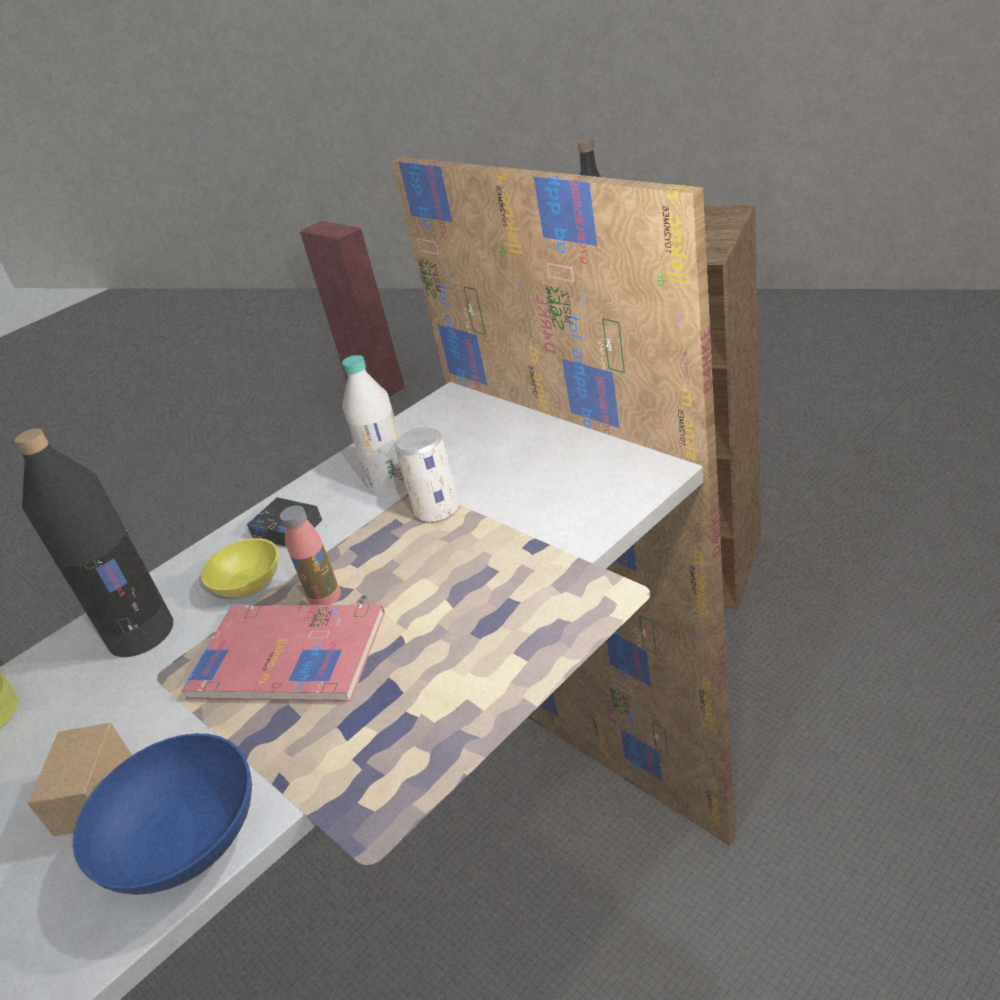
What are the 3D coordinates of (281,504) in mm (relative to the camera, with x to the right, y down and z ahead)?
(-322, 7, 1337)

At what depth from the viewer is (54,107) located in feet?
15.223

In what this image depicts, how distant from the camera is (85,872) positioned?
2.768 ft

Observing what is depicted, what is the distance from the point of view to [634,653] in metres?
1.662

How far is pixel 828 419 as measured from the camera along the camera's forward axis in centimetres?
291.3

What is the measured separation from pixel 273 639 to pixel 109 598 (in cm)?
20.5

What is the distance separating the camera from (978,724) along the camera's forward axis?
6.283 ft

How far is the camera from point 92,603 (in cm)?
111.1

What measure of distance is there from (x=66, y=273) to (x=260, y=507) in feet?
15.523

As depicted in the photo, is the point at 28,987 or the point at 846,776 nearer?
the point at 28,987

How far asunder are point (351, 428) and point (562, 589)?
401 millimetres

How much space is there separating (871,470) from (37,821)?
2359mm

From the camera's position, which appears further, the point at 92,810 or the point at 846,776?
the point at 846,776

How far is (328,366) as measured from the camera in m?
3.904

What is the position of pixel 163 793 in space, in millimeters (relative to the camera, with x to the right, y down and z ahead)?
(-355, 310, 958)

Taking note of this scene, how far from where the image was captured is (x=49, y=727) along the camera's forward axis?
1.086 metres

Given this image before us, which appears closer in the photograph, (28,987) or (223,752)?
(28,987)

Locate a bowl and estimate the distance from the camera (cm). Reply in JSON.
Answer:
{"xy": [241, 568], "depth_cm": 126.4}

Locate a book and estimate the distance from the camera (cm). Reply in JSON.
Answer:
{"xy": [287, 653], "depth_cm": 109.3}
